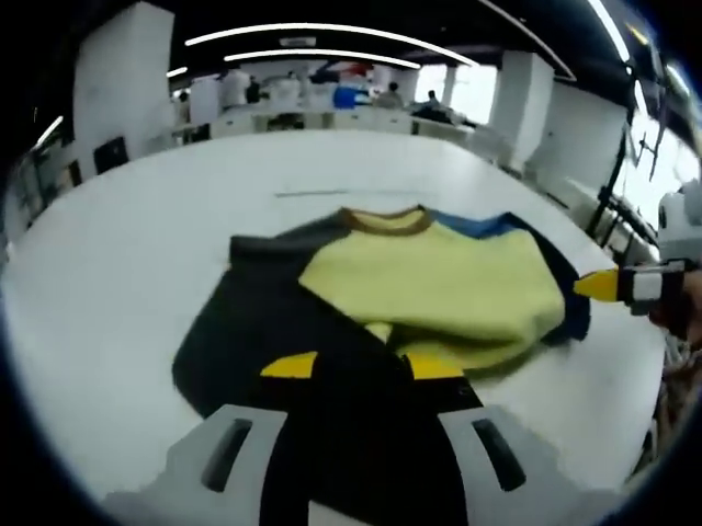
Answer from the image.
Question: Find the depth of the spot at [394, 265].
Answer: ~23.0 cm

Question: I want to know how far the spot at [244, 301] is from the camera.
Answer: ~17.4 cm

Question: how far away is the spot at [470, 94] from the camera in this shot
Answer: ~369.0 cm

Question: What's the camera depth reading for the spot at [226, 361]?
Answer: ~13.0 cm

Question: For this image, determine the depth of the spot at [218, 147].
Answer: ~65.0 cm

